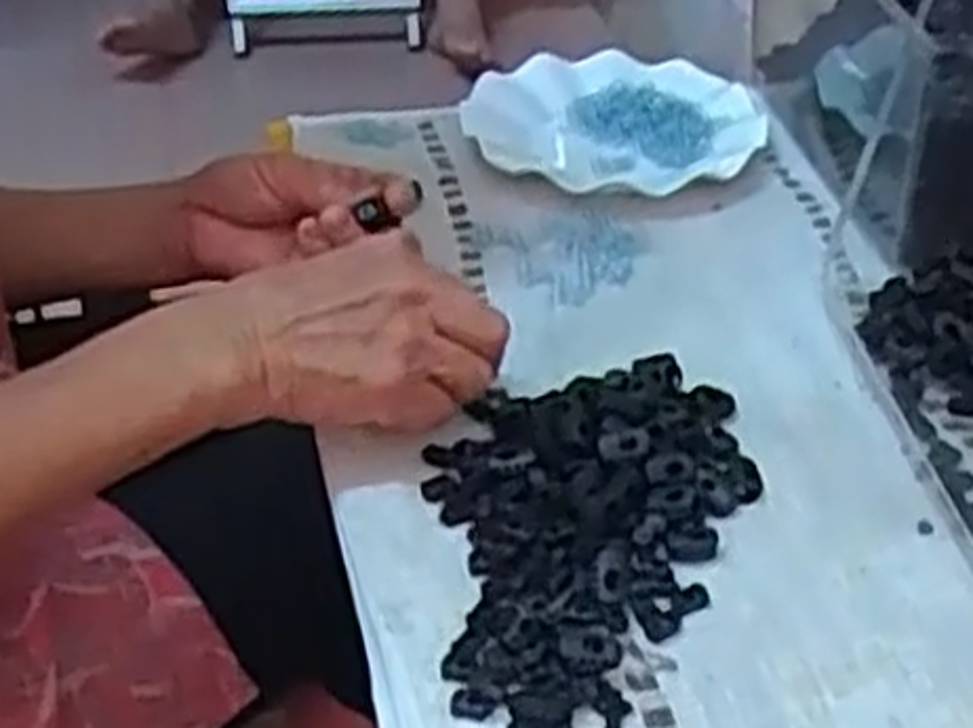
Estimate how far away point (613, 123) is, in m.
0.927
